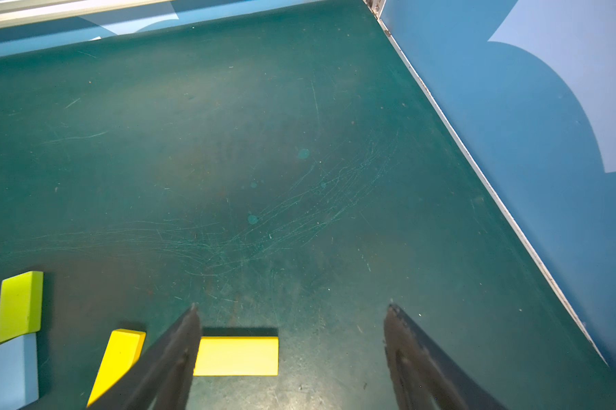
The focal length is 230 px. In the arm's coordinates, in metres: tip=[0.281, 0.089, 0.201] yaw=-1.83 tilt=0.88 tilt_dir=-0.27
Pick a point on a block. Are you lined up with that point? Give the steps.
Block: pixel (21, 289)
Going straight down, the gripper lands at: (284, 314)
Error right in the image ≈ -0.292 m
Error up in the image ≈ 0.021 m
Image right, in the arm's axes = (cos(yaw), sin(yaw)) = (cos(-1.83), sin(-1.83)) = (-0.256, -0.967)
Image up, in the arm's axes = (-sin(yaw), cos(yaw)) = (0.967, -0.256)
Move = error right × image right + error up × image up = -0.292 × (-0.256, -0.967) + 0.021 × (0.967, -0.256) = (0.095, 0.277) m
Goal = tip + move = (0.281, 0.089) + (0.095, 0.277) = (0.376, 0.366) m
Distance to move = √(0.095² + 0.277²) = 0.293 m
Lined up (within 0.02 m)? 0.293 ≥ 0.02, so no
